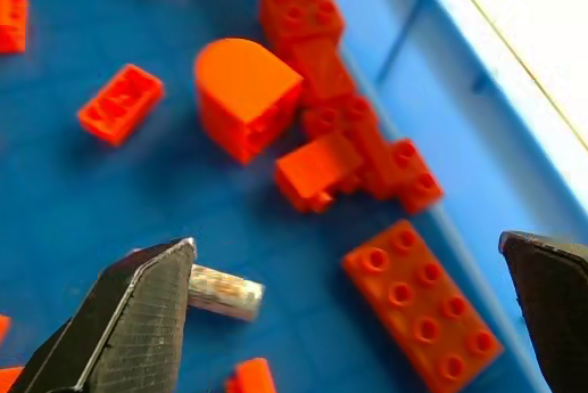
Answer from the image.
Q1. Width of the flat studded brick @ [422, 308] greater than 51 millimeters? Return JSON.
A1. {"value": false}

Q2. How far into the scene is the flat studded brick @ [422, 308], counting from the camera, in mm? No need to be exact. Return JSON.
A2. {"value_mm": 158}

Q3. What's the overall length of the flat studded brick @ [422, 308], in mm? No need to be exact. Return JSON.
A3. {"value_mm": 58}

